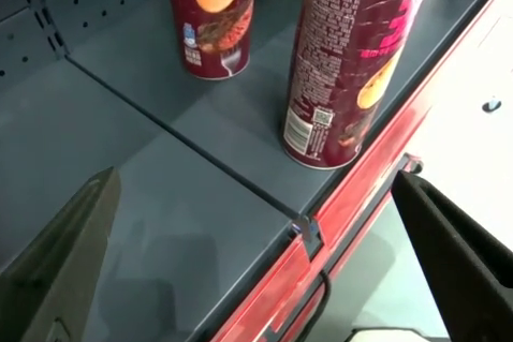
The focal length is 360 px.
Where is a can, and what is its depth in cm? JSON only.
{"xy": [213, 19], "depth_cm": 28.3}
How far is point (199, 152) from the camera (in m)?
0.297
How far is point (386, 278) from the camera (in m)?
1.113
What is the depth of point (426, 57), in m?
0.345
